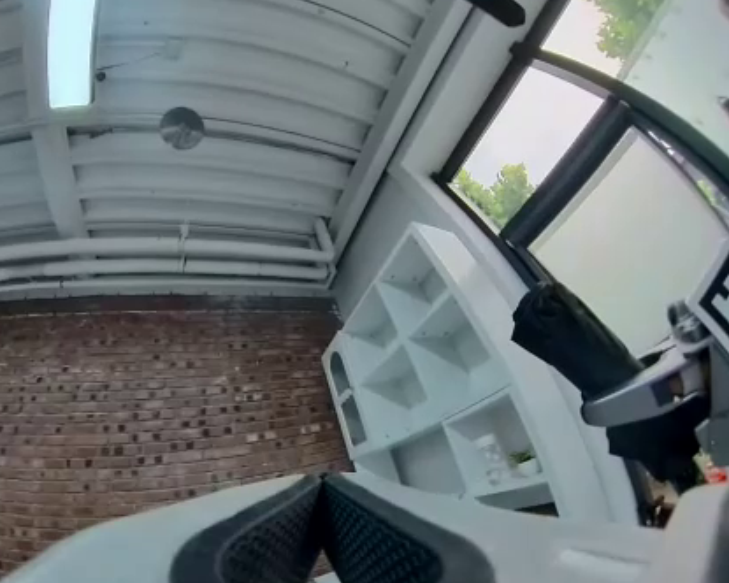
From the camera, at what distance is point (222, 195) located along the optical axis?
1.571 meters

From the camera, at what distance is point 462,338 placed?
1.052 metres

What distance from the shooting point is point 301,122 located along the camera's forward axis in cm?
146.7

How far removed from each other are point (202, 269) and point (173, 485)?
47.90 inches

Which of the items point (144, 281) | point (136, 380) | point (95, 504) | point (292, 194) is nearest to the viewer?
point (95, 504)

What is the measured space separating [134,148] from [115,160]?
0.133 metres

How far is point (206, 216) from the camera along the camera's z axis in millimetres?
1626

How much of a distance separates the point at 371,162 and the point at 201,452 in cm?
189.2

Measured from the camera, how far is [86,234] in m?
1.215

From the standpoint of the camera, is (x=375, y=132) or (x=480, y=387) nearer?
(x=480, y=387)

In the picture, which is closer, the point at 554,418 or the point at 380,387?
the point at 554,418

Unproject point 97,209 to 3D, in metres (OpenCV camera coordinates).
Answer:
(-1.636, -0.625, 1.205)

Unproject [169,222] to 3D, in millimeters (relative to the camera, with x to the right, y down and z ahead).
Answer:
(-1259, -520, 1502)

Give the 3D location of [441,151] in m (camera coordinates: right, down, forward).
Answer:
(0.484, -0.871, 1.616)

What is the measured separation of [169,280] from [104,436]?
3.238ft

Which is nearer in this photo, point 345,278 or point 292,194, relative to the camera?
point 292,194

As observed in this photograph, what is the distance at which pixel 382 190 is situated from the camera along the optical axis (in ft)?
5.773

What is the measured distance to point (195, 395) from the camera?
3.799 feet

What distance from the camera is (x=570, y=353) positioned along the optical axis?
21.6 centimetres

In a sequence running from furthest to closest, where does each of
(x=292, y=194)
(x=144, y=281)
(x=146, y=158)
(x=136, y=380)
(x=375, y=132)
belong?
(x=292, y=194), (x=375, y=132), (x=144, y=281), (x=146, y=158), (x=136, y=380)

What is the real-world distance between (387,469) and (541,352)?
4.403ft

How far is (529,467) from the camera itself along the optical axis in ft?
1.791

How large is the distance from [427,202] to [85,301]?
212.2cm
